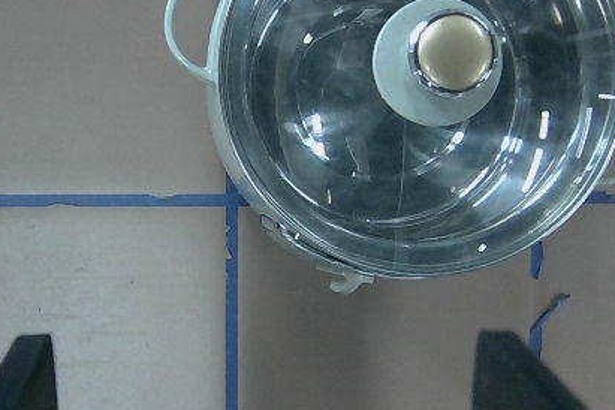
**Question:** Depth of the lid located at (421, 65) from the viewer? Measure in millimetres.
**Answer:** 347 millimetres

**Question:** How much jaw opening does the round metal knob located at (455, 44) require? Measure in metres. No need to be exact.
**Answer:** 0.04 metres

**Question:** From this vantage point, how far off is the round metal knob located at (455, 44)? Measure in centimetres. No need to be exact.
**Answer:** 35 centimetres

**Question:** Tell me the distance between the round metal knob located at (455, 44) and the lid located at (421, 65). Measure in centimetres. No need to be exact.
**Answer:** 2 centimetres

